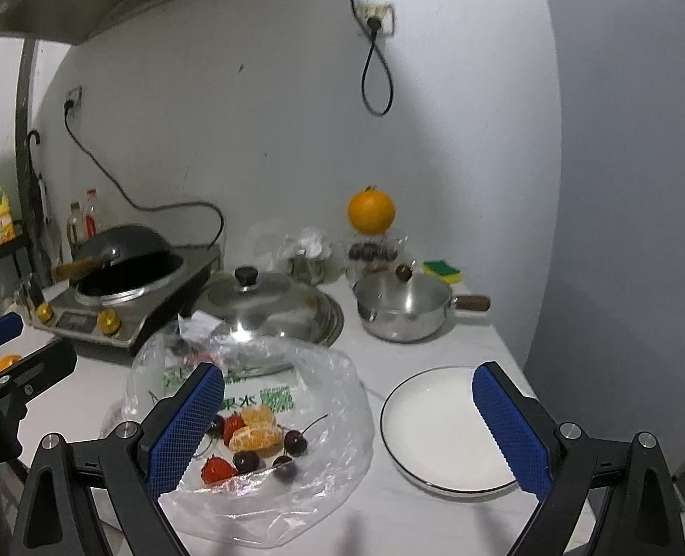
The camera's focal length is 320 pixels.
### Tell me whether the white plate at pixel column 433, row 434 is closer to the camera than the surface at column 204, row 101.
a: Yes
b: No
a: Yes

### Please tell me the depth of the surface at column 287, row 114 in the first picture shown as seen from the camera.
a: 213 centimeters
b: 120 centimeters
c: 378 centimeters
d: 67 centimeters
d: 67 centimeters

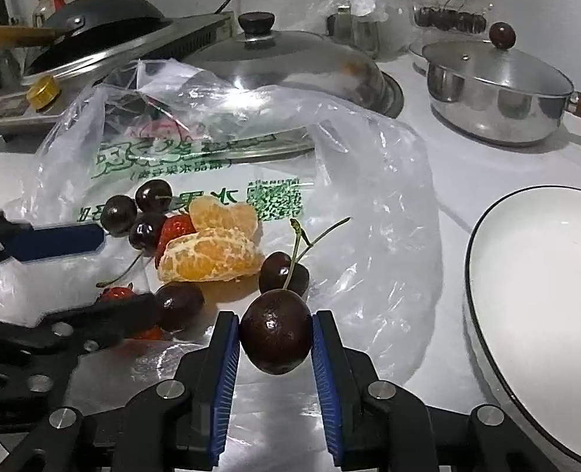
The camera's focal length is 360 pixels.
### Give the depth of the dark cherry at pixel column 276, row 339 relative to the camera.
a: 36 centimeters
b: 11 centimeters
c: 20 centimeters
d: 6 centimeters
b: 11 centimeters

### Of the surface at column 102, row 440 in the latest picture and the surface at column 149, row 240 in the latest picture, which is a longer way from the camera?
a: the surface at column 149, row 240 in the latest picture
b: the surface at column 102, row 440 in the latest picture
a: the surface at column 149, row 240 in the latest picture

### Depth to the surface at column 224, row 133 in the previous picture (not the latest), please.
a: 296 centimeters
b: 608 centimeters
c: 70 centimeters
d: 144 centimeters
c: 70 centimeters

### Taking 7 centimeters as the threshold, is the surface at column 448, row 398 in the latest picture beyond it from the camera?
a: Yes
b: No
a: Yes

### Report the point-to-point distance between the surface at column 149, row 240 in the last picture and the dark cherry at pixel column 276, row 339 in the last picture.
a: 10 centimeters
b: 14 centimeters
b: 14 centimeters

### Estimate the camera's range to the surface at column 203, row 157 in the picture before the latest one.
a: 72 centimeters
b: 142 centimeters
a: 72 centimeters

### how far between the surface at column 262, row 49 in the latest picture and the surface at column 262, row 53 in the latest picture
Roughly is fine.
1 centimeter

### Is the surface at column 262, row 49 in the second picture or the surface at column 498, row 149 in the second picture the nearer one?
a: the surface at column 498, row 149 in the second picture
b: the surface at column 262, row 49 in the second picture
a: the surface at column 498, row 149 in the second picture

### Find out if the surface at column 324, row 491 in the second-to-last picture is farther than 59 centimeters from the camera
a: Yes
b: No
b: No

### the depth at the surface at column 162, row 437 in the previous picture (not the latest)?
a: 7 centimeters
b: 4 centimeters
a: 7 centimeters

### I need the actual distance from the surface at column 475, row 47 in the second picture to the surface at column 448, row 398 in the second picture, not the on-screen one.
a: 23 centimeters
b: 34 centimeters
b: 34 centimeters

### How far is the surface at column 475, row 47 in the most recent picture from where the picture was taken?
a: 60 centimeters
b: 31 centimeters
b: 31 centimeters

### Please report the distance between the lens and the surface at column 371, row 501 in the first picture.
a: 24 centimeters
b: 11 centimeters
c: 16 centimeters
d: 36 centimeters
a: 24 centimeters

